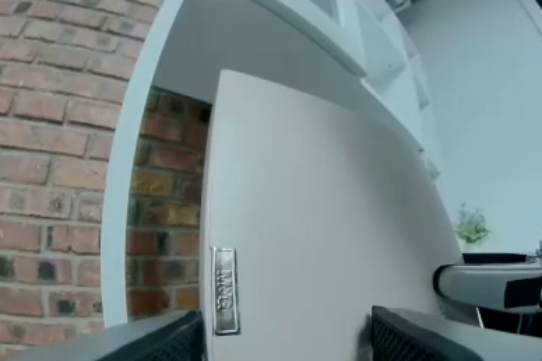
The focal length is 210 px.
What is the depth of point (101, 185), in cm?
31.4
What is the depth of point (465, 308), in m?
0.124
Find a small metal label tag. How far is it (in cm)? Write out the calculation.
Pixel: (226, 293)
Edges: (223, 247), (226, 333)
Apparent size = √((226 - 223)² + (333 - 247)²) = 86 px
Physical size ≈ 3.1 cm
Depth = focal length × physical size / apparent size = 210 × 3.1 / 86 = 7.6 cm
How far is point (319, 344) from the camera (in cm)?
7.8
